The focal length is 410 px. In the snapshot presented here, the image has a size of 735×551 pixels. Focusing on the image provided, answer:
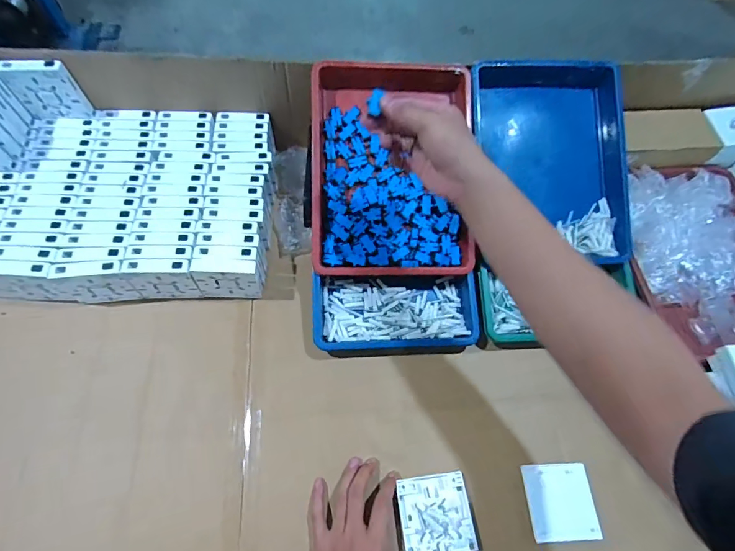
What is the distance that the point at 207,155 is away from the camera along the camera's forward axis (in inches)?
24.88

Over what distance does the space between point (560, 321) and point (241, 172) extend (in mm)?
488

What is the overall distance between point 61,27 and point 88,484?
219.8 centimetres

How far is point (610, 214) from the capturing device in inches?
24.80

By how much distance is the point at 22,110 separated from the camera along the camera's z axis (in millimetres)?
614

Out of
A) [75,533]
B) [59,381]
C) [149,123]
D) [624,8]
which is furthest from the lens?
[624,8]

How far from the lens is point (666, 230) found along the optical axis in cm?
64.6

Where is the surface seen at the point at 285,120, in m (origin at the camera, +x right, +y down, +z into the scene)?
(-0.140, -0.265, 0.696)

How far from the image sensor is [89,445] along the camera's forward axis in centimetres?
53.1

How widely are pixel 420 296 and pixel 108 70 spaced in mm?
584

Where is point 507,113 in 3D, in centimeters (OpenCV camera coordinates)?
(21.7, -25.1, 62.9)

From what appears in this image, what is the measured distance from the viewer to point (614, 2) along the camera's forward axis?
6.162ft

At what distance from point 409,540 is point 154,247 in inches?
19.66

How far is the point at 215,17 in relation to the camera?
6.571 ft

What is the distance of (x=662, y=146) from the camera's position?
0.74m

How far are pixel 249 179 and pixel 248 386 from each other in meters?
0.31

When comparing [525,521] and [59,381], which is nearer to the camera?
[525,521]

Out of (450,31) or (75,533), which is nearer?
(75,533)

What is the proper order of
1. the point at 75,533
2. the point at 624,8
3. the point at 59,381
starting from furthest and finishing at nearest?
the point at 624,8 → the point at 59,381 → the point at 75,533

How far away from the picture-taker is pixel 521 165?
2.089ft

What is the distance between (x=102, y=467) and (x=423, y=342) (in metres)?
0.45

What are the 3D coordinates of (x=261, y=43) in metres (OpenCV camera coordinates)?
(-0.533, -1.167, 2.045)

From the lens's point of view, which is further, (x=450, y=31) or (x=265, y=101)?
(x=450, y=31)
